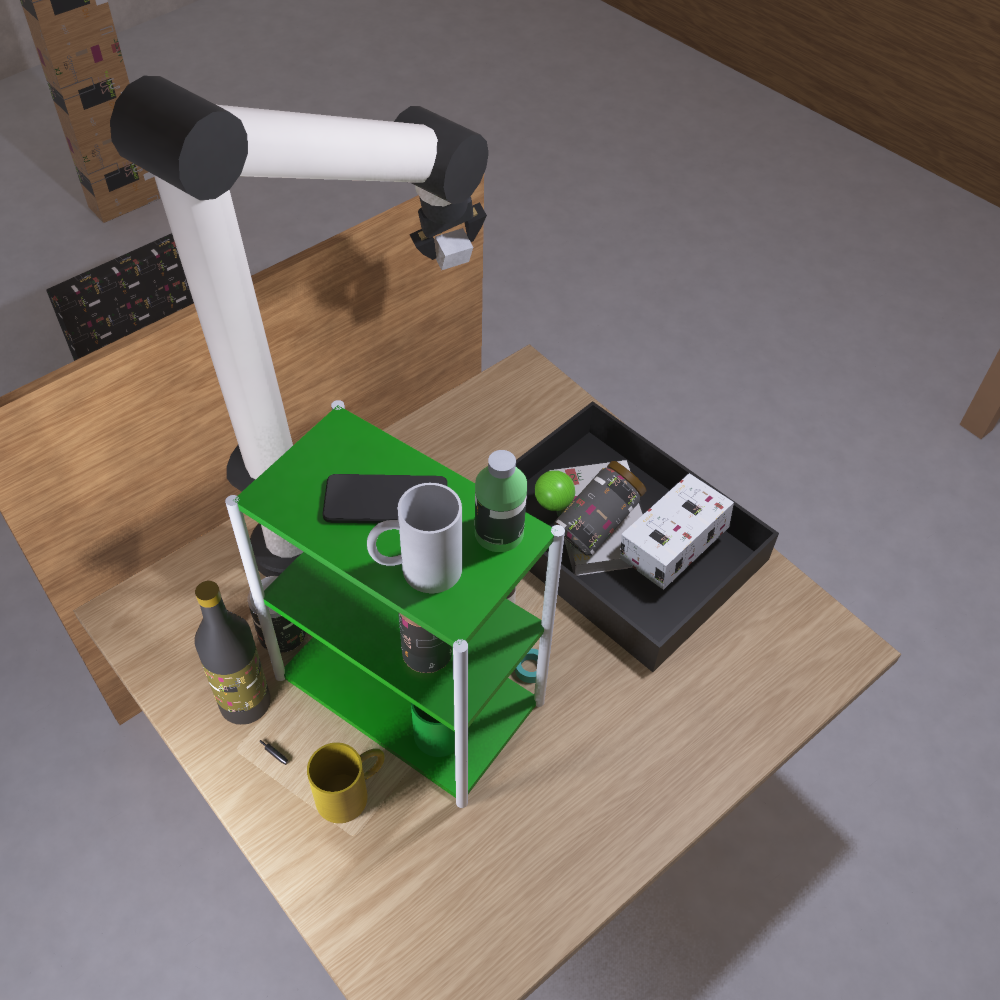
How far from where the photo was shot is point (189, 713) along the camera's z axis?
1.614m

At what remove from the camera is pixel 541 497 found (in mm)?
1783

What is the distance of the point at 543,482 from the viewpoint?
177.8 cm

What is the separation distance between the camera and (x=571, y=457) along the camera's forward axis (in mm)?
1931

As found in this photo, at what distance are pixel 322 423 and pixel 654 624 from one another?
645mm

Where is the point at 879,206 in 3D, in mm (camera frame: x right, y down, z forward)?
(1189, -919, 3427)

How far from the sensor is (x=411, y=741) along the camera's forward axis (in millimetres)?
1581

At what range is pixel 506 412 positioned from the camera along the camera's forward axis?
6.555 ft

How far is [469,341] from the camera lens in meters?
2.248

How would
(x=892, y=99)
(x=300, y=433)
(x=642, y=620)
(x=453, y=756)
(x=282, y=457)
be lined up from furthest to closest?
(x=892, y=99) → (x=300, y=433) → (x=642, y=620) → (x=453, y=756) → (x=282, y=457)

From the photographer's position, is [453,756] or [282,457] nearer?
[282,457]

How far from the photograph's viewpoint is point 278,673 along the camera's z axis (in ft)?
5.354

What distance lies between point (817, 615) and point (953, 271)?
1920mm

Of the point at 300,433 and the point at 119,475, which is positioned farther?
the point at 300,433

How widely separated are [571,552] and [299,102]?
99.55 inches

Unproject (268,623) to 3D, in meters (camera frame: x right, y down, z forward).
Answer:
(-0.322, 0.172, 1.524)

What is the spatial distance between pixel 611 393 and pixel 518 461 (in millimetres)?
1129
